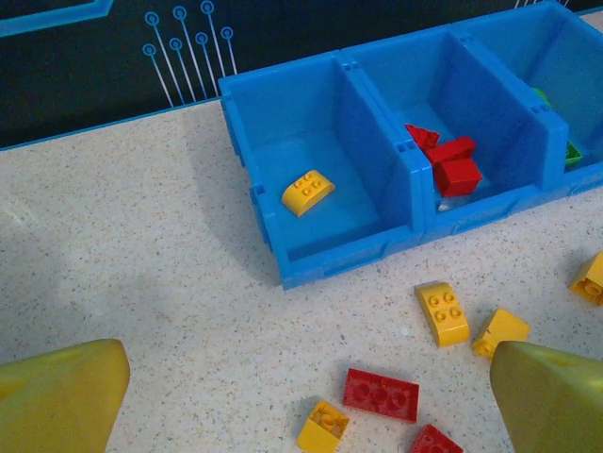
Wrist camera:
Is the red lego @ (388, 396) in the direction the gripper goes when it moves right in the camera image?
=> Yes
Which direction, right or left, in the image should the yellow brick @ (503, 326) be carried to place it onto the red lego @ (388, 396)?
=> Left
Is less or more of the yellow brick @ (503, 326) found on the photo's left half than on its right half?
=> Less
